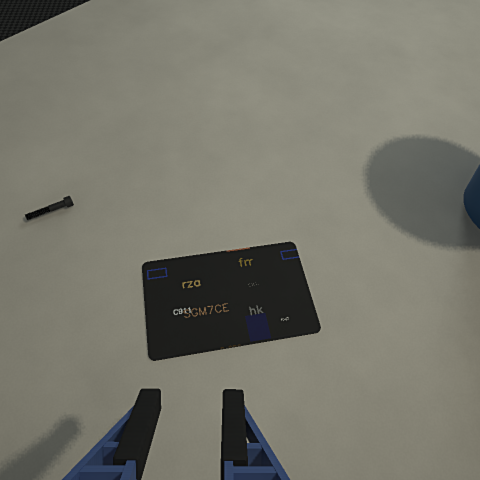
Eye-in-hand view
Question: Is the bolt within 1.9 inches of the gripper's line of approach?
Answer: no

Question: As viewed from the wrist camera, by how much is the point at (35, 241) above or below the gripper's line (inches)? Roughly is fine.
Answer: up by 1 inch

Question: Is the point at (16, 309) found on the right side of the jaws from the camera's view?
Answer: no

Question: How far ahead along the tool axis is the point at (16, 309) from the TCP (inches)? Roughly is fine.
Answer: 3 inches

Question: Does the end effector need a leftward or rightward shift to align with the point at (35, 241)?
Answer: left

